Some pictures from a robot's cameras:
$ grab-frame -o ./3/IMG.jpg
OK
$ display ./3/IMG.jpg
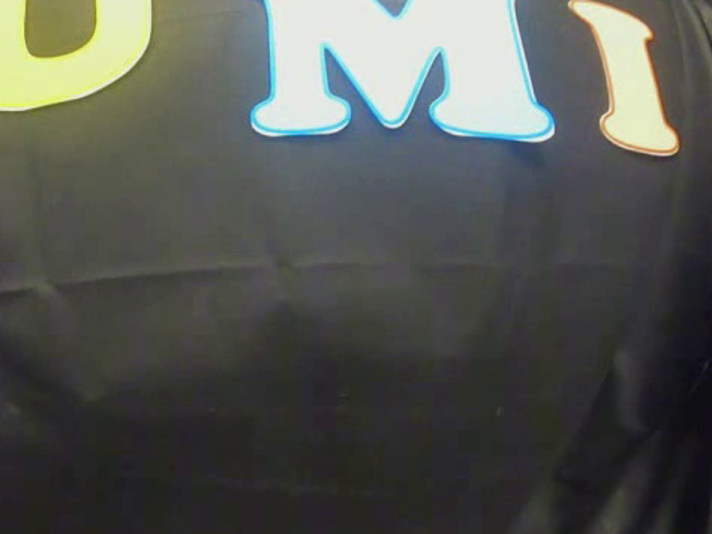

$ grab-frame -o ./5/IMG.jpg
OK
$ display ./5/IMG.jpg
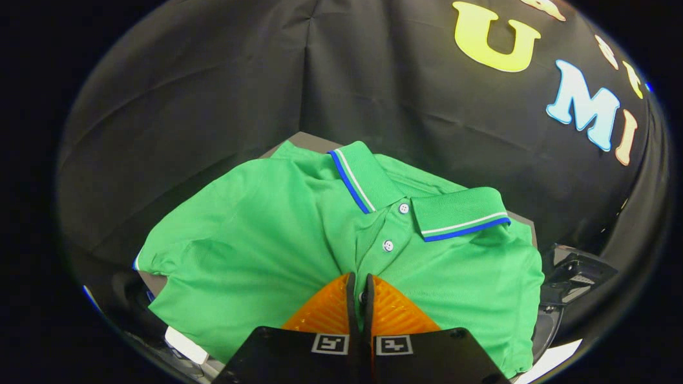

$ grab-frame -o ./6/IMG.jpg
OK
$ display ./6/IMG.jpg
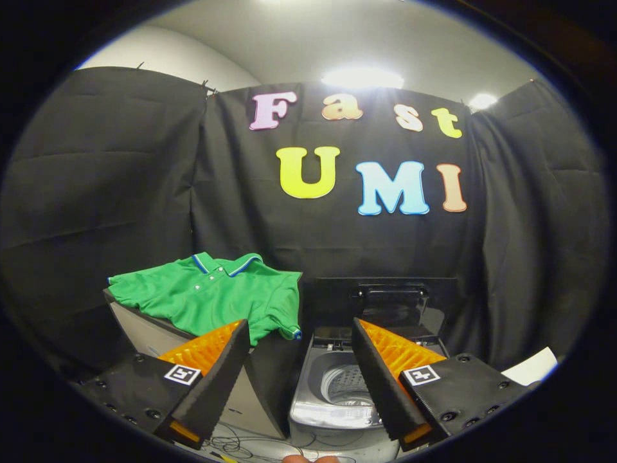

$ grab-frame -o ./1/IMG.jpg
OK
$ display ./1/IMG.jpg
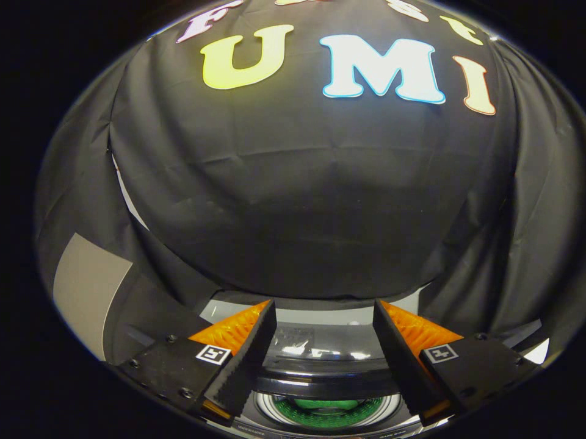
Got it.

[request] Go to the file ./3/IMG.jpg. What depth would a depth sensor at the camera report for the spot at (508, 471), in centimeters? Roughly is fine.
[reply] Close to 74 centimetres.
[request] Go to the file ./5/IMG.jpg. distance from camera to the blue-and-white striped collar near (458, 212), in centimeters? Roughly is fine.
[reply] Around 18 centimetres.
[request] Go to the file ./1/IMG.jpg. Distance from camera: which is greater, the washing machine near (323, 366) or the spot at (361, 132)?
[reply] Farther: the spot at (361, 132)
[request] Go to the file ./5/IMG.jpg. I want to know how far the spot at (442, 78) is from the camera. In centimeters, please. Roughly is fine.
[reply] The spot at (442, 78) sits about 52 centimetres away.
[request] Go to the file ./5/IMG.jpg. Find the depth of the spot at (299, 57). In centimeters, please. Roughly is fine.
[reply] About 57 centimetres from the camera.
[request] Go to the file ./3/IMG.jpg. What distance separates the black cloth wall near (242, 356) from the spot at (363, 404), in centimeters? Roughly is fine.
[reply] Straight line: 19 centimetres.
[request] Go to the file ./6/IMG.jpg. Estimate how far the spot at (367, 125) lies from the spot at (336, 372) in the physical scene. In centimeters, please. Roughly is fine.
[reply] Just about 123 centimetres.
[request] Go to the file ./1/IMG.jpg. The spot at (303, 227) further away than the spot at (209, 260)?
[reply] no
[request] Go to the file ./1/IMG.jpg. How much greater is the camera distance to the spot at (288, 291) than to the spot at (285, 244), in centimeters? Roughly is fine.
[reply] The spot at (288, 291) is 20 centimetres farther back.
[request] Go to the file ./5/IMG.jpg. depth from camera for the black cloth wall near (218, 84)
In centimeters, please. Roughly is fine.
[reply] The camera is 46 centimetres from the black cloth wall near (218, 84).
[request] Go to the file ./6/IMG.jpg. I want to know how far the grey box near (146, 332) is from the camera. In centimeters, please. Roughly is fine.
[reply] Depth: 22 centimetres.
